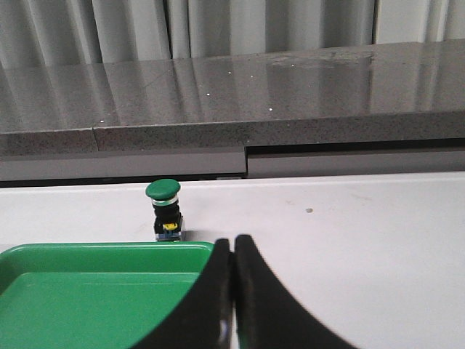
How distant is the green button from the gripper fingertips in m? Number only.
0.286
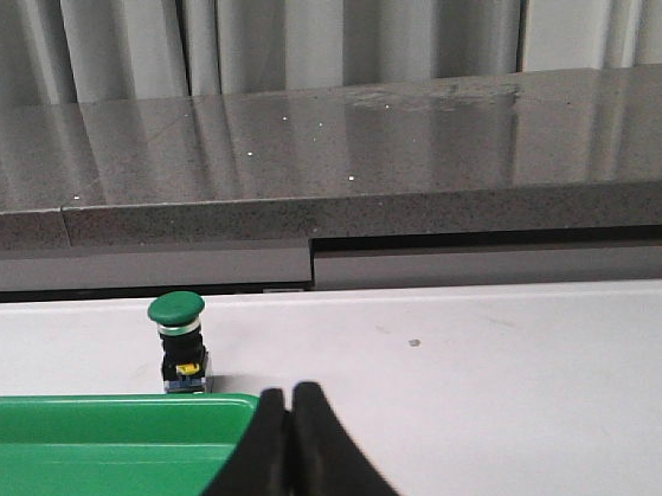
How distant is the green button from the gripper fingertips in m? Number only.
0.283
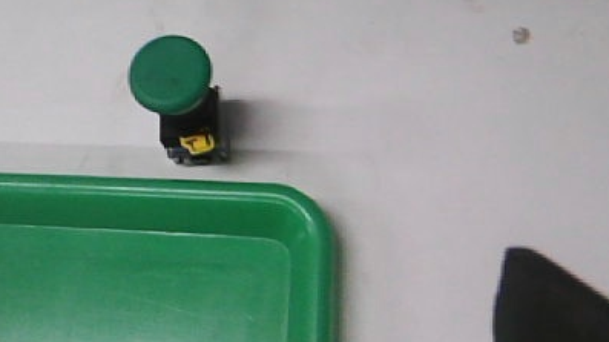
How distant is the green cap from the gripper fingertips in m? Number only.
0.228
